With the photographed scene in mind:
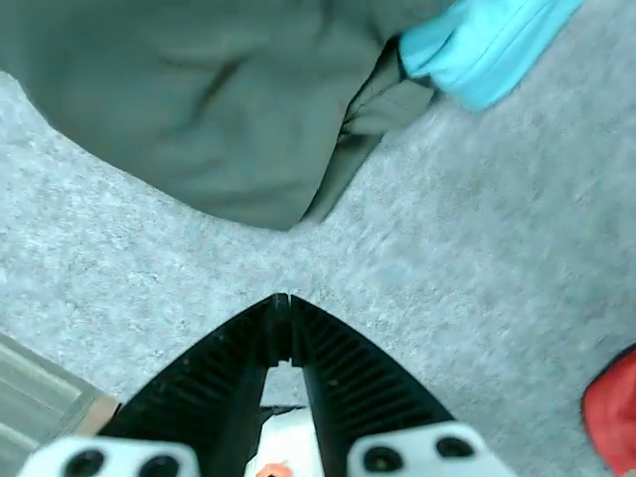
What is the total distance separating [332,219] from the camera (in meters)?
0.224

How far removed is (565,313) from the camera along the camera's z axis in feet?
0.804

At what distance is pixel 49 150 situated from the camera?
0.695ft

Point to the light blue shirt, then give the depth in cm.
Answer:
[486,45], 17.3 cm

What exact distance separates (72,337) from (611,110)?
29.4cm

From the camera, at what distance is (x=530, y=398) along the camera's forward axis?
0.267m

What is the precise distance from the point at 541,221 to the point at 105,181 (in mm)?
213

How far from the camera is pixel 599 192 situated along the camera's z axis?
0.219 m

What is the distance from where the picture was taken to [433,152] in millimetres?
211

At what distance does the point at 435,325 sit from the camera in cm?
24.7

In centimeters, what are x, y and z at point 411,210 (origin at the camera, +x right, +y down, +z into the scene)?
(5.2, -1.1, 22.2)

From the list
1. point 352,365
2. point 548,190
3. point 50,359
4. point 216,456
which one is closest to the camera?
point 216,456

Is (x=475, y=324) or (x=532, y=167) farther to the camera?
(x=475, y=324)

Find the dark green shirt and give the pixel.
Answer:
(198, 98)

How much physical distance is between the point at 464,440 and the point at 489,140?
0.164 metres

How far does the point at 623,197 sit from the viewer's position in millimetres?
220

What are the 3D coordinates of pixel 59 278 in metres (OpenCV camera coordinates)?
(-0.129, 0.024, 0.238)

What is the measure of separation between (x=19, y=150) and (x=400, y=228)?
0.185m

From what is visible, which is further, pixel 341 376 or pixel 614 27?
pixel 614 27
